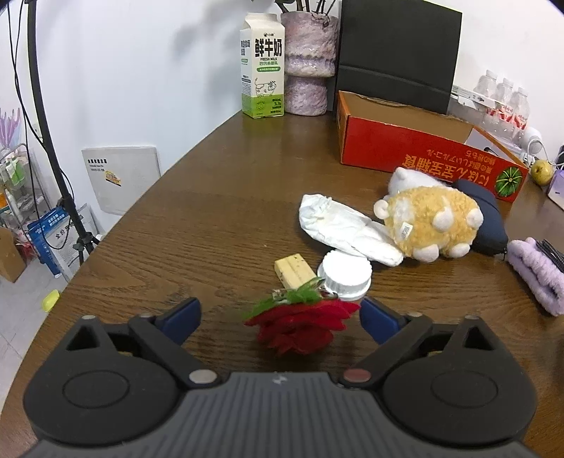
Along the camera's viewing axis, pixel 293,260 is 193 millimetres out.
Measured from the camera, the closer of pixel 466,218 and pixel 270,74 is pixel 466,218.
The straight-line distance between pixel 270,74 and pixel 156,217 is 386 millimetres.
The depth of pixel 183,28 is 519 millimetres.
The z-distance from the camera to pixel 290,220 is 251 millimetres.
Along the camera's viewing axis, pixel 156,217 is 249 millimetres out.
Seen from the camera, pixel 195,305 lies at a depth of 127 millimetres.
